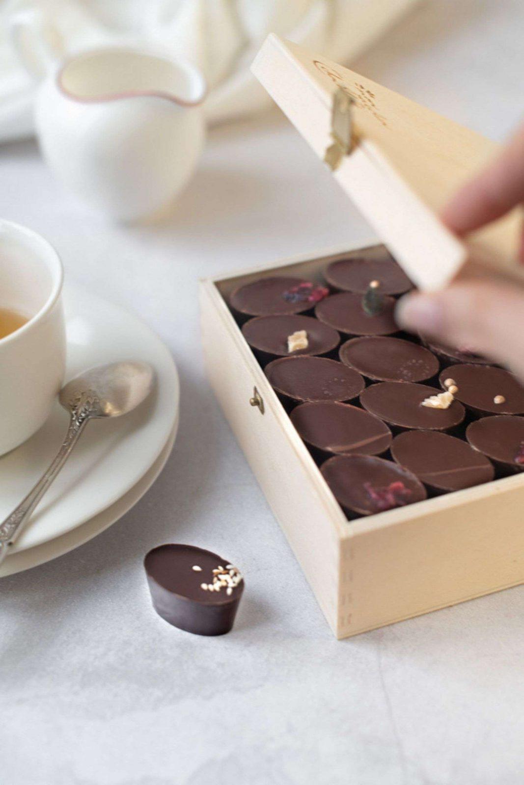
Which one is deeper in the image, the metal clasp at (340, 129) or the white ceramic pitcher at (122, 127)? the white ceramic pitcher
Find the distance between the spoon bowl at (109, 388) and the camera. Use inches. A rough figure will do. around 18 inches
what depth is pixel (211, 565) at
Use inches. A rough figure will do. around 16 inches
How far away does the oval chocolate at (410, 406) sit from the point where this was shot, in inches? A rough figure will do. around 17 inches
Ranking pixel (463, 495) and pixel (46, 113) by distance from the camera, which comes out farther? pixel (46, 113)
Please report the distance between the lens and the chocolate with sesame seeds at (193, 588). Use inches. A rough figure will do. around 16 inches
